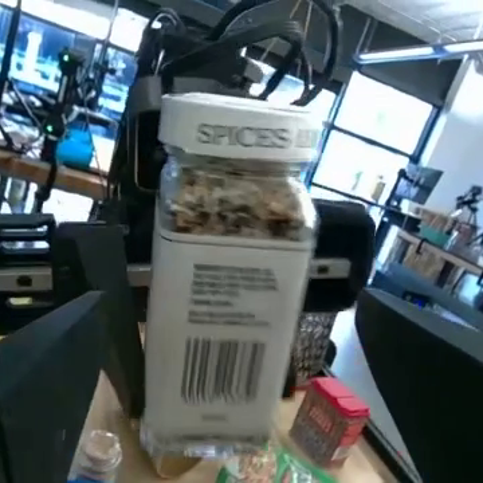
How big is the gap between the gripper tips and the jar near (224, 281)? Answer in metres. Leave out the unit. 0.017
